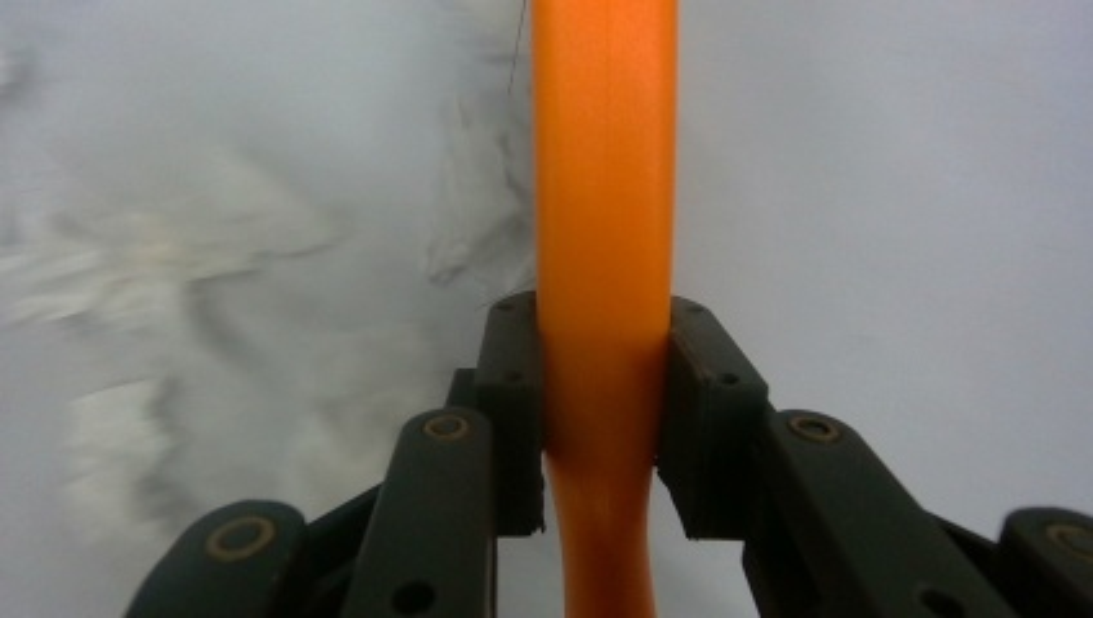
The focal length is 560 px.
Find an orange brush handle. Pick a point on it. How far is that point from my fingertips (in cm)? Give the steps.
Where the fingertips would meet: pixel (589, 340), depth ≈ 11.2 cm
Orange brush handle: pixel (601, 233), depth ≈ 8.4 cm
Forward = object depth - fingertip depth = 8.4 - 11.2 = -2.8 cm
Right of the fingertips ≈ 0.0 cm
Down from the fingertips ≈ -1.8 cm
Distance = sqrt(forward^2 + right^2 + down^2) = sqrt((-2.8)^2 + 0.0^2 + (-1.8)^2) = 3.3 cm
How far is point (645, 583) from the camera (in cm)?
10.5
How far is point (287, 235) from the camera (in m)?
0.159
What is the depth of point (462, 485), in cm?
6.1
